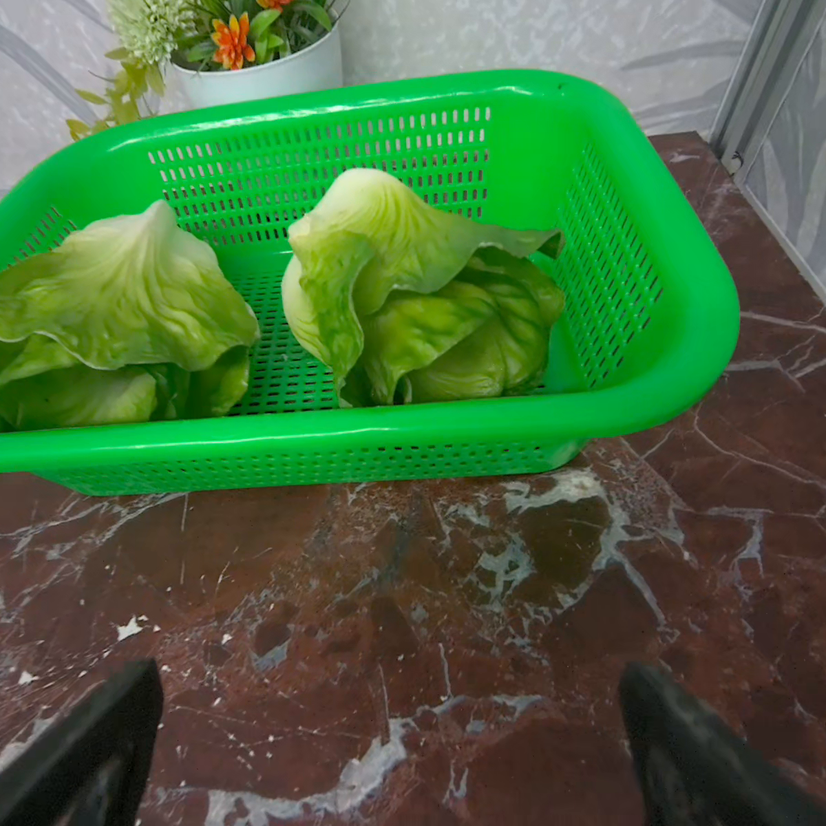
Question: L/R offset to the green basket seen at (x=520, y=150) from the tips (millimeters)? Count left as positive.
Answer: -90

Question: Up or down from the gripper's aim in the wrist cam: how far to the green basket (millimeters)? Positive means up.
Answer: +98

Question: The green basket: how far in front of the fingers, along the direction the hand points (millimeters)?
Answer: 296

